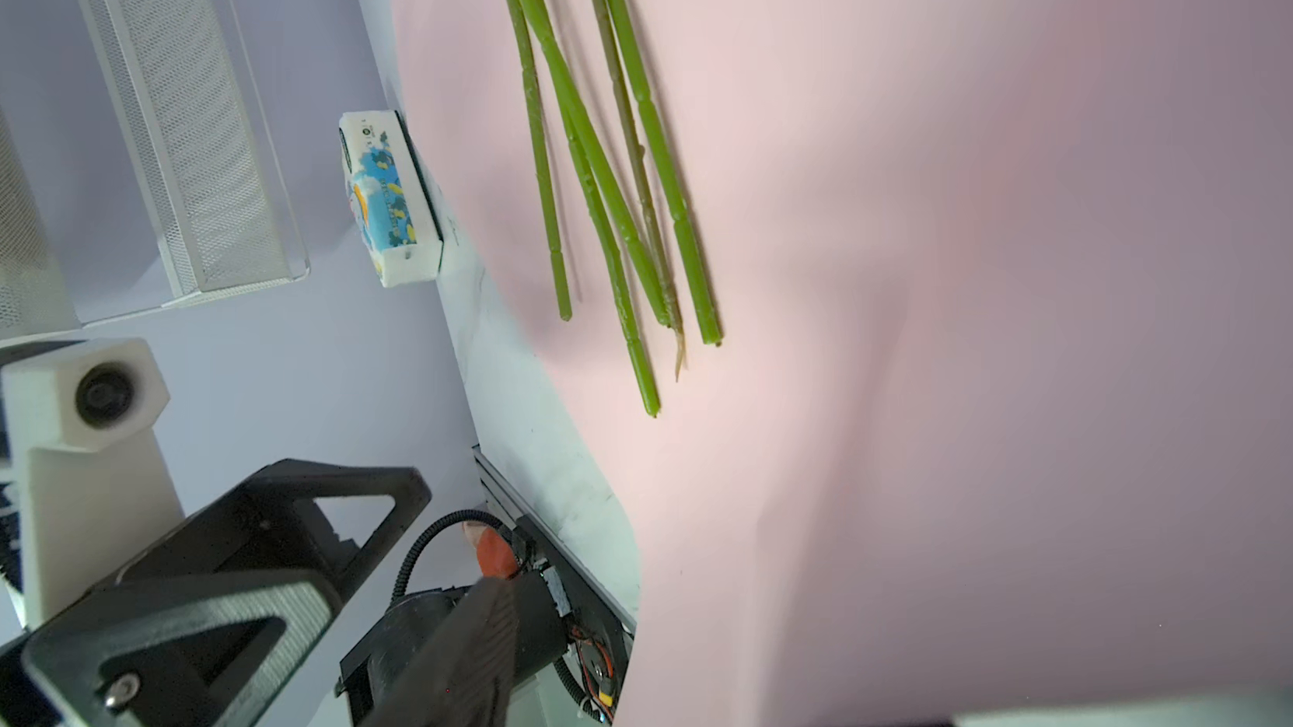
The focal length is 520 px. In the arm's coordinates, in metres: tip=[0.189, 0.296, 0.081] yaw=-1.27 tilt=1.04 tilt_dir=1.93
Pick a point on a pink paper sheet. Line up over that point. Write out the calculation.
Pink paper sheet: at (1147, 159)
Spot straight below the gripper: (865, 460)
Offset right in the image ≈ 0.025 m
Offset up in the image ≈ 0.072 m
Image right, in the arm's axes = (cos(yaw), sin(yaw)) = (cos(-1.27), sin(-1.27)) = (0.296, -0.955)
Image up, in the arm's axes = (-sin(yaw), cos(yaw)) = (0.955, 0.296)
Move = offset right · image right + offset up · image up = 0.025 · (0.296, -0.955) + 0.072 · (0.955, 0.296) = (0.076, -0.003) m
New position = tip + move = (0.189, 0.296) + (0.076, -0.003) = (0.265, 0.293) m
Length of the move = √(0.076² + (-0.003)²) = 0.076 m
Already lined up (within 0.02 m)? 0.076 ≥ 0.02, so no
